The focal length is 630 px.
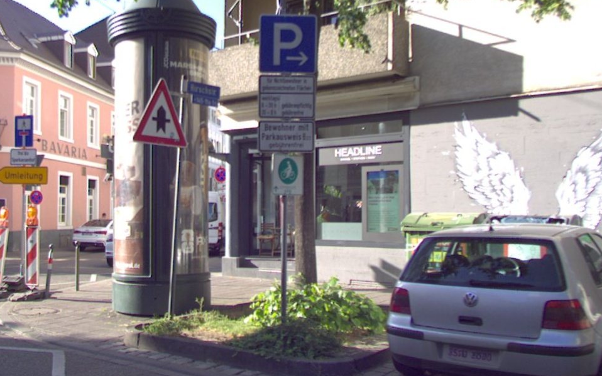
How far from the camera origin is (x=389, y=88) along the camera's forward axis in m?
12.7

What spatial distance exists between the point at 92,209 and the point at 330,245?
906 inches

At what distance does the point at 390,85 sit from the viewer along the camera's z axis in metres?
12.6

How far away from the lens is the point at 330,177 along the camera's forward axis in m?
27.3

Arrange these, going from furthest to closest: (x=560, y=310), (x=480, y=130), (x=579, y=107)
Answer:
(x=480, y=130), (x=579, y=107), (x=560, y=310)

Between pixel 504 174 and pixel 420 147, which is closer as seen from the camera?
pixel 504 174

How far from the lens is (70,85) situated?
29962mm

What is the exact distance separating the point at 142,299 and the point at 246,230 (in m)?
8.10

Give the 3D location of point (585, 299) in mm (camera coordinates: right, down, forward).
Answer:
(2052, 805, 5047)

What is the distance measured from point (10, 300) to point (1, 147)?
54.7ft

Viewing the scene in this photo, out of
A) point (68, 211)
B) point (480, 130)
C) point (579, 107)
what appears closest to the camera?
point (579, 107)

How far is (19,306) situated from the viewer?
393 inches

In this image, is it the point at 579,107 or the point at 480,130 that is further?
the point at 480,130

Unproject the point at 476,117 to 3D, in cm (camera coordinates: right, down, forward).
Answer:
(305, -122, 1197)

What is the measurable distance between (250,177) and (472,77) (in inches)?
265

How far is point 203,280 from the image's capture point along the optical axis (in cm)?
910

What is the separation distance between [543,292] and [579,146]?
6.80 meters

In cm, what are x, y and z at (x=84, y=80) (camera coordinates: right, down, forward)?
(-1181, -574, 3293)

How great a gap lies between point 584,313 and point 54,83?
28.0 m

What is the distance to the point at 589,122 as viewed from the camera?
1111 cm

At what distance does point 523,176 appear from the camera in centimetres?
1155

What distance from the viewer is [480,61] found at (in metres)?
12.1
